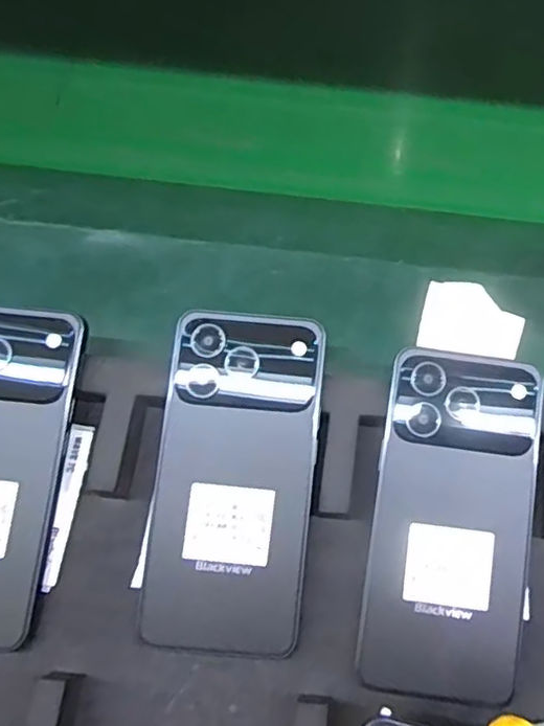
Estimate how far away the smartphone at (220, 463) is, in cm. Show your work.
Opposite edges: (250, 314), (215, 652)
Physical span across the line of sight: about 16.6 cm
Span in pixels = sqrt((250 - 215)^2 + (652 - 314)^2) = 340 px
Focal length: about 630 px
Depth = focal length * physical span / span in pixels = 630 * 16.6 / 340 = 30.8 cm
